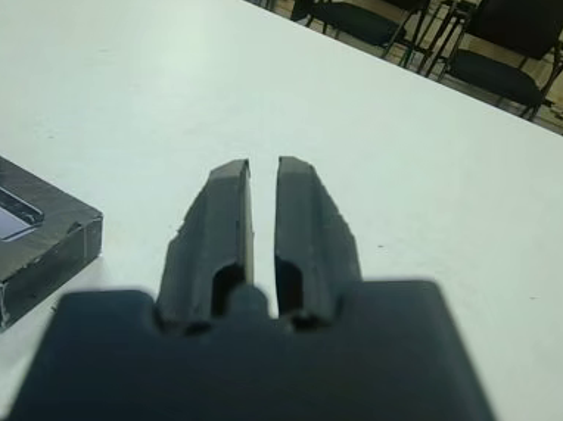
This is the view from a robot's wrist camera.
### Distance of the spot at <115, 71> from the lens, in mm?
Looks like 359 mm.

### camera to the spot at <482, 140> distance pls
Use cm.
Maybe 48.7 cm.

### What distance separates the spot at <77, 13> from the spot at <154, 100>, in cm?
The distance is about 18.0 cm.

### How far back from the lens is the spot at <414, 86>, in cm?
Close to 56.9 cm.

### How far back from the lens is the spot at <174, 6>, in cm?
The spot at <174, 6> sits about 53.6 cm away.

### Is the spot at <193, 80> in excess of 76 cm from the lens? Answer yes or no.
no

